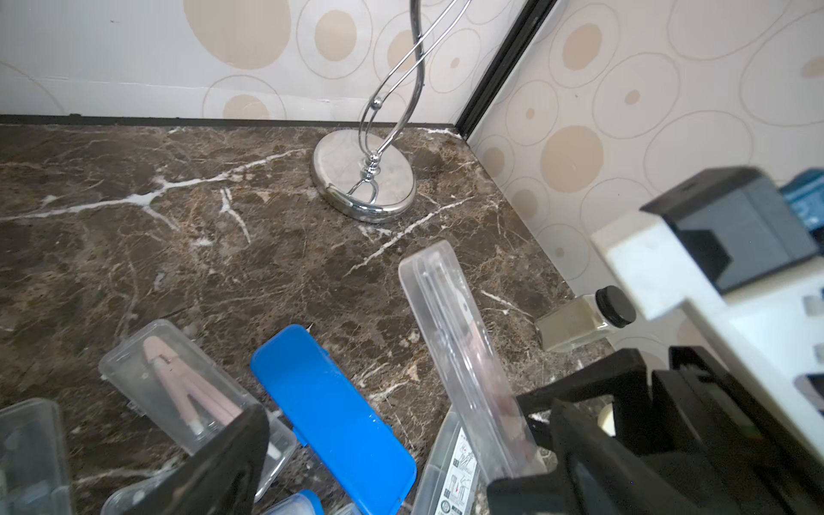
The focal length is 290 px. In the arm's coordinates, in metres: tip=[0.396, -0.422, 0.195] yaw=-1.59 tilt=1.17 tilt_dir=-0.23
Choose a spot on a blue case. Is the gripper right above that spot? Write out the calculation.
Blue case: at (336, 422)
Where the gripper would land: (311, 461)
Error right in the image ≈ 0.012 m
Error up in the image ≈ 0.023 m
Image right, in the arm's axes = (cos(yaw), sin(yaw)) = (cos(-1.59), sin(-1.59)) = (-0.019, -1.000)
Image up, in the arm's axes = (-sin(yaw), cos(yaw)) = (1.000, -0.019)
Move = error right * image right + error up * image up = 0.012 * (-0.019, -1.000) + 0.023 * (1.000, -0.019) = (0.023, -0.012) m
Goal = tip + move = (0.396, -0.422) + (0.023, -0.012) = (0.419, -0.434) m
Distance to move = sqrt(0.023^2 + (-0.012)^2) = 0.026 m
Lined up (within 0.02 m)? 0.026 >= 0.02, so no
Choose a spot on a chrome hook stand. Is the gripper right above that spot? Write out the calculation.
Chrome hook stand: at (350, 167)
Where the gripper would land: (311, 461)
Error right in the image ≈ -0.014 m (measured parallel to the ground, though from here the point appears right of the landing spot)
Error up in the image ≈ 0.294 m
Image right, in the arm's axes = (cos(yaw), sin(yaw)) = (cos(-1.59), sin(-1.59)) = (-0.019, -1.000)
Image up, in the arm's axes = (-sin(yaw), cos(yaw)) = (1.000, -0.019)
Move = error right * image right + error up * image up = -0.014 * (-0.019, -1.000) + 0.294 * (1.000, -0.019) = (0.294, 0.008) m
Goal = tip + move = (0.396, -0.422) + (0.294, 0.008) = (0.690, -0.414) m
Distance to move = sqrt(0.294^2 + 0.008^2) = 0.294 m
Lined up (within 0.02 m)? 0.294 >= 0.02, so no
